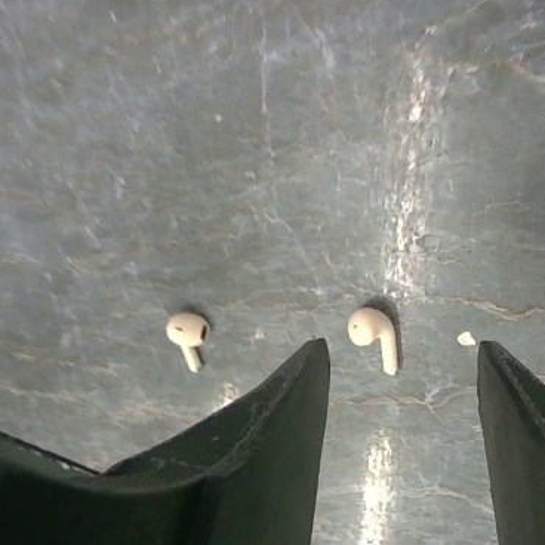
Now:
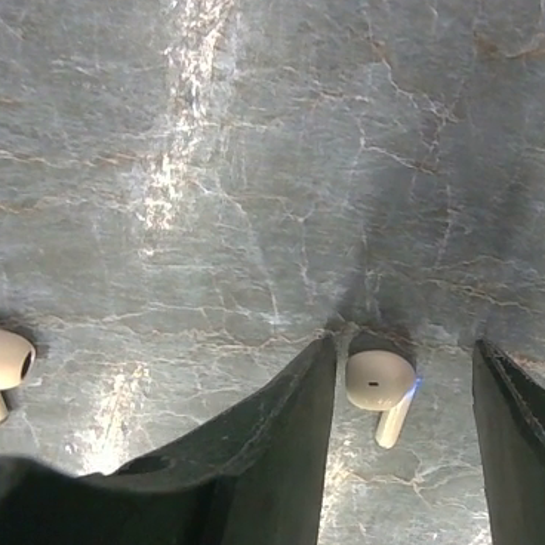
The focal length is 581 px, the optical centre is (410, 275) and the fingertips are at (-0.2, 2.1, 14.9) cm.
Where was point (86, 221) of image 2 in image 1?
[221, 247]
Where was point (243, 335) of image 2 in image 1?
[305, 304]
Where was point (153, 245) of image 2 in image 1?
[252, 255]
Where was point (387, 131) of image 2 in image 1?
[350, 167]
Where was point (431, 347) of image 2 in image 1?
[410, 298]
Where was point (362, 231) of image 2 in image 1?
[352, 229]
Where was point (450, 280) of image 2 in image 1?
[409, 251]
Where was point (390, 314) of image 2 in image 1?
[380, 279]
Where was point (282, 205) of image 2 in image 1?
[308, 221]
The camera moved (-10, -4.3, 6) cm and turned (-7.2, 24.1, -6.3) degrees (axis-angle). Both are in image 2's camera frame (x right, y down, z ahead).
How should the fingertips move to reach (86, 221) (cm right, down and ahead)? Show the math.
In image 1: (221, 247)
Lens distortion: small
With the camera's turn undone = (221, 247) rotated by (7.2, -24.1, 6.3) degrees = (-112, 110)
Parallax in x = -112 - 86 = -198 px
Pixels from centre = -112 - 410 = -522 px
Depth = (focal length * move right - pixels from centre * move ahead) / parallax = (581 * (-10) - (-522) * 6) / (-198) = (-5810 - (-3132)) / (-198) = -2678 / (-198) = 13.5 cm
Right of the camera = (x - centre x) * depth / focal length = (86 - 410) * 13.5 / 581 = -7.5 cm
Down from the camera = (y - centre y) * depth / focal length = (221 - 275) * 13.5 / 581 = -1.3 cm
From the fingertips = (right, down, depth) - fingertips = (-7.5, -1.3, 13.5) - (-0.2, 2.1, 14.9) = (-7.3, -3.4, -1.4) cm
Would closing now pinch that exact spot? no
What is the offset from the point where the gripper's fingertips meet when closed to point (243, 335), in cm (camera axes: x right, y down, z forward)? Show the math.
In image 1: (305, 304)
Lens distortion: small
With the camera's turn undone = (305, 304) rotated by (7.2, -24.1, 6.3) degrees = (14, 199)
Parallax in x = 14 - 243 = -229 px
Pixels from centre = 14 - 410 = -396 px
Depth = (focal length * move right - pixels from centre * move ahead) / parallax = (581 * (-10) - (-396) * 6) / (-229) = (-5810 - (-2376)) / (-229) = -3434 / (-229) = 15.0 cm
Right of the camera = (x - centre x) * depth / focal length = (243 - 410) * 15.0 / 581 = -4.3 cm
Down from the camera = (y - centre y) * depth / focal length = (335 - 275) * 15.0 / 581 = 1.5 cm
From the fingertips = (right, down, depth) - fingertips = (-4.3, 1.5, 15.0) - (-0.2, 2.1, 14.9) = (-4.1, -0.6, 0.1) cm
Would closing now pinch that exact spot? maybe
